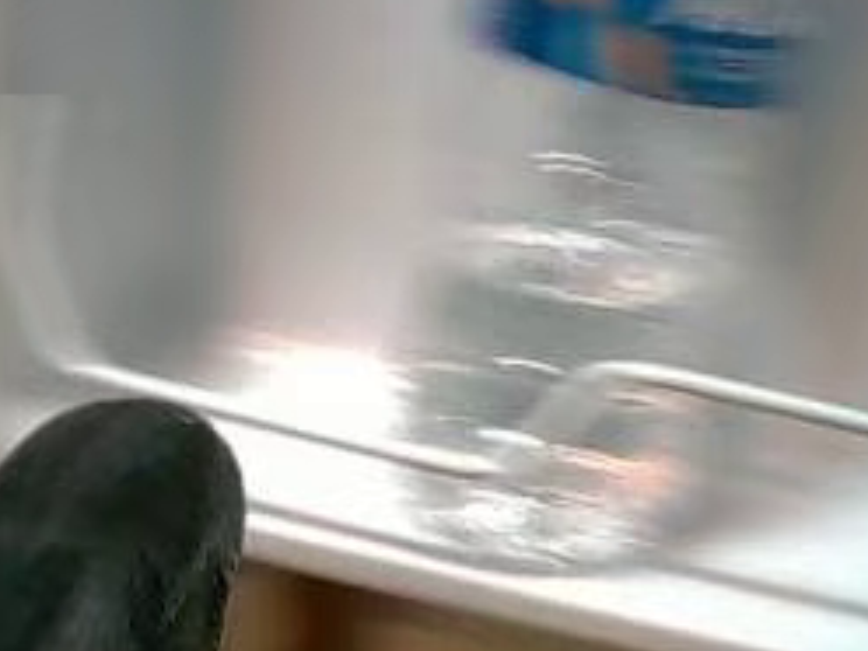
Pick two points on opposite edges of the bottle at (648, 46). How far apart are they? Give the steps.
Physical span ~ 5.5 cm
Opposite edges: (479, 16), (796, 74)
Apparent span = sqrt((796 - 479)**2 + (74 - 16)**2) = 322 px
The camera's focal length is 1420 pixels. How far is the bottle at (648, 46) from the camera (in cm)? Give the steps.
Depth = focal length * physical span / apparent span = 1420 * 5.5 / 322 = 24.3 cm
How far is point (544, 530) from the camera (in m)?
0.247
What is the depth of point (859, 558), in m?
0.244
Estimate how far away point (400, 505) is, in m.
0.247
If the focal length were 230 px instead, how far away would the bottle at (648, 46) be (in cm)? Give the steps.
Depth = focal length * physical span / apparent span = 230 * 5.5 / 322 = 3.9 cm
